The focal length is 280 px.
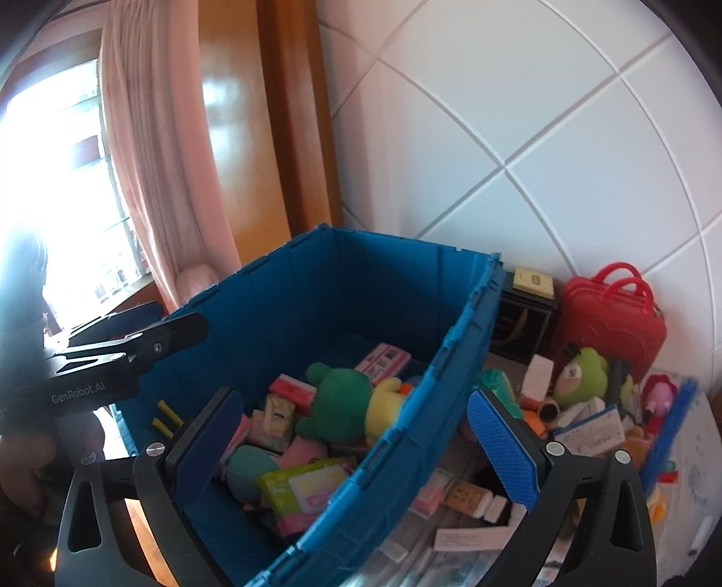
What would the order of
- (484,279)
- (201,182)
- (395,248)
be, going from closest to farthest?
(484,279)
(395,248)
(201,182)

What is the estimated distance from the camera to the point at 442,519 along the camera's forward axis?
34.5 cm

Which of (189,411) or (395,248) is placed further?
(395,248)

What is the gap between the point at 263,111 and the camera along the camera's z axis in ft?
1.852

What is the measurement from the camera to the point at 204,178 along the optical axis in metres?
1.032

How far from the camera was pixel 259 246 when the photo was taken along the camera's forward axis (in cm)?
83.9

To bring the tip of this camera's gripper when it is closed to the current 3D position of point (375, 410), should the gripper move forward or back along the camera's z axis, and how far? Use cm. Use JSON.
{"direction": "forward", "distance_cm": 25.5}

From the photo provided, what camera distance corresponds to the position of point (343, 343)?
708 millimetres

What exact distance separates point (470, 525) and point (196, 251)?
152.6 cm

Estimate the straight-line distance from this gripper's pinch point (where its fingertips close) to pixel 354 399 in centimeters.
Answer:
28.4

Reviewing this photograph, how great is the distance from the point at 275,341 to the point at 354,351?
204 mm

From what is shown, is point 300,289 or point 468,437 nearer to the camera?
point 468,437

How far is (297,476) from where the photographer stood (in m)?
0.343

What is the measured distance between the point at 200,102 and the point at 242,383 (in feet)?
3.783

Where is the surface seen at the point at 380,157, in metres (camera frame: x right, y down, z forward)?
(0.073, -0.387, 0.644)

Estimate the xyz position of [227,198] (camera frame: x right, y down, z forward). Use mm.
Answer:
(-406, -357, 801)

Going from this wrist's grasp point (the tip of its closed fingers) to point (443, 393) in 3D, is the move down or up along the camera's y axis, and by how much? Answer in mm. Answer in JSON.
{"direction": "down", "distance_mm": 41}

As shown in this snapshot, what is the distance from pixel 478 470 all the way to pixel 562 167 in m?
0.635

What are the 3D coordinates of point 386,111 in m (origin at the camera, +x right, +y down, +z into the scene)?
(0.086, -0.484, 0.562)

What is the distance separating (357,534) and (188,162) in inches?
56.72

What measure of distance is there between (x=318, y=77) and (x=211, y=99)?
36.9 centimetres

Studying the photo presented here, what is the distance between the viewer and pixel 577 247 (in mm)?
490

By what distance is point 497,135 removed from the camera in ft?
1.537

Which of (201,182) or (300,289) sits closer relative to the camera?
(300,289)

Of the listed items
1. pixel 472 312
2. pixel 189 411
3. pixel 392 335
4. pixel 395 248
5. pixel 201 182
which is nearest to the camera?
pixel 472 312

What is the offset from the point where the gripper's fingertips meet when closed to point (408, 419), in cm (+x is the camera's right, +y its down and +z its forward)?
(4.4, 5.1, 7.8)

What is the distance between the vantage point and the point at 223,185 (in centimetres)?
77.7
